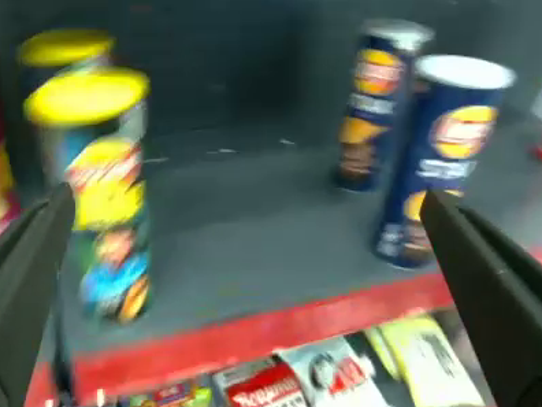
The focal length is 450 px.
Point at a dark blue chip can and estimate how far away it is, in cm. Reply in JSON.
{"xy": [461, 82], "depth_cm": 39.0}
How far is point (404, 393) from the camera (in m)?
0.824
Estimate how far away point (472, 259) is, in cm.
10.2
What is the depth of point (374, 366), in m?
0.869
